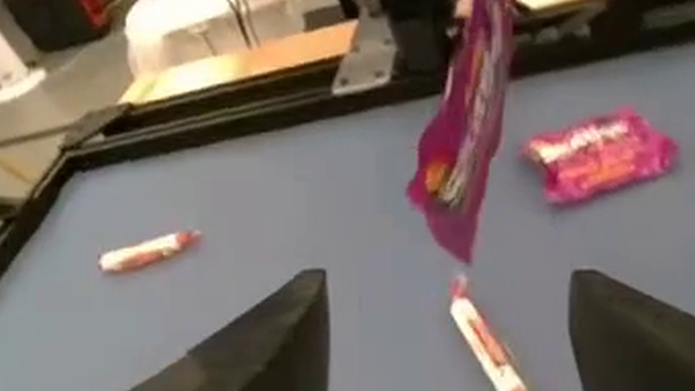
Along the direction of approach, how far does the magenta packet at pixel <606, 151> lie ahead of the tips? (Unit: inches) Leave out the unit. 11.5
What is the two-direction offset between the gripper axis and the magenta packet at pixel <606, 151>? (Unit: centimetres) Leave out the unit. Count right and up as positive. 11.7, -5.7
